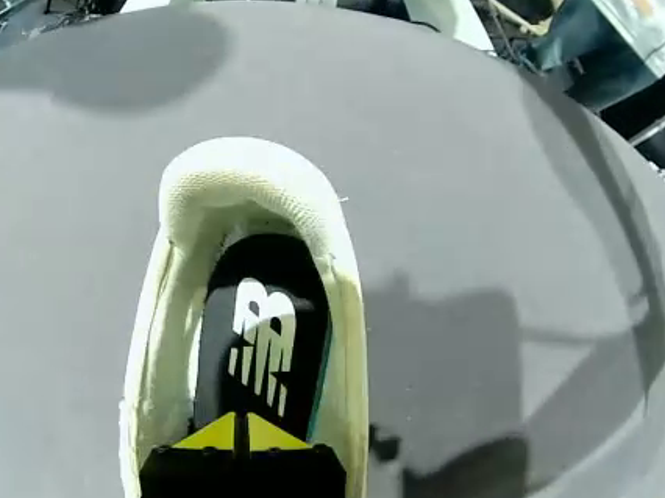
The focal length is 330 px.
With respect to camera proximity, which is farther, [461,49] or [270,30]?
[461,49]

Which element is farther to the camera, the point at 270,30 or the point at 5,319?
the point at 270,30

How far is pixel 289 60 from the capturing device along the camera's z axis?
222 millimetres

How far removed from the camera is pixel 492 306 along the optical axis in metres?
0.206

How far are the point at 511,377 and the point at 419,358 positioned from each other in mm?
81

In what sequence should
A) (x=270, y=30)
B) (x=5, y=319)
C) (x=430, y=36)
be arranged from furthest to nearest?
(x=430, y=36) → (x=270, y=30) → (x=5, y=319)

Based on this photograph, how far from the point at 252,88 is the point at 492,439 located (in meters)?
0.298

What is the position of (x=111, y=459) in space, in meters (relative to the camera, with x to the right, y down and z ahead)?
(-0.132, 0.130, 0.139)

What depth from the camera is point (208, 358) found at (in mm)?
126

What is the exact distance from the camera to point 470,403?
0.622 feet

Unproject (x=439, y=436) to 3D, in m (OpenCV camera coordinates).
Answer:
(0.076, 0.115, 0.181)

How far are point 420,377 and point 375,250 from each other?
8.1 centimetres

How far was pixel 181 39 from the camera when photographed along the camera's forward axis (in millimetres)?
214

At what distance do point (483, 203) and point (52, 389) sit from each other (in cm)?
32.2

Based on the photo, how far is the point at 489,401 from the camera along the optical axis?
192 millimetres

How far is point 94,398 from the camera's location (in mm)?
147

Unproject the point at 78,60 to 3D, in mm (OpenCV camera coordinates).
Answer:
(-209, -186, 197)

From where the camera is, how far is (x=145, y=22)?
0.706ft

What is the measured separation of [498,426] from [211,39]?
362mm

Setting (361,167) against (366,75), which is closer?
(361,167)

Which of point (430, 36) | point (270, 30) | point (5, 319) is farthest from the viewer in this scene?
point (430, 36)

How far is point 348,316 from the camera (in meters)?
0.099

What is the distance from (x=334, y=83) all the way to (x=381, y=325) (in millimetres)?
170
